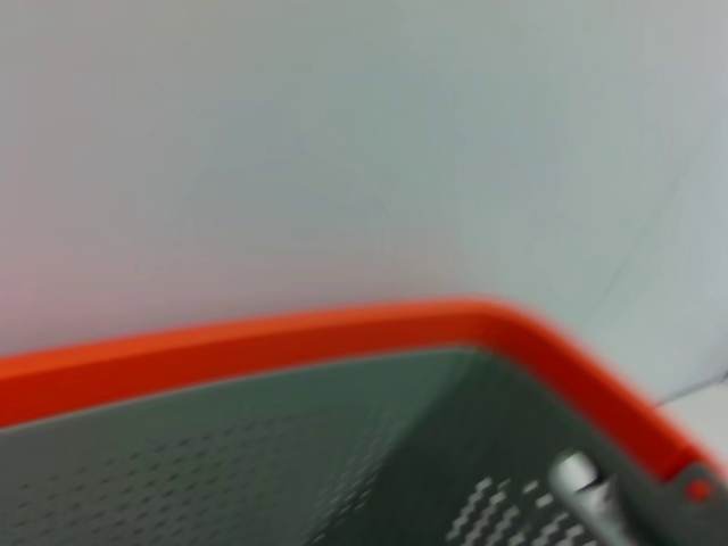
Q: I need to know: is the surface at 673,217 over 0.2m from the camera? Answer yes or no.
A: yes
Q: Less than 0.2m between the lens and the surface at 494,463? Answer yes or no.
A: no
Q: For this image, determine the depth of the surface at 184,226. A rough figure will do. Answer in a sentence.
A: The camera is 0.24m from the surface at 184,226.
